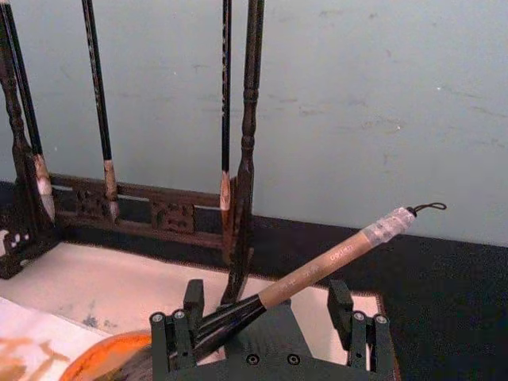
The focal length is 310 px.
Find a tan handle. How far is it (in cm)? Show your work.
Position in the image: (357, 245)
Opposite edges: (261, 302), (368, 239)
Apparent span = sqrt((368 - 261)^2 + (302 - 239)^2) = 124 px
Physical span: about 8.2 cm
Distance from the camera = focal length * physical span / apparent span = 310 * 8.2 / 124 = 20.5 cm
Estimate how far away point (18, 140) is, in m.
0.33
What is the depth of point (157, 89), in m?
0.47
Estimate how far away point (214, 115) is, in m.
0.46
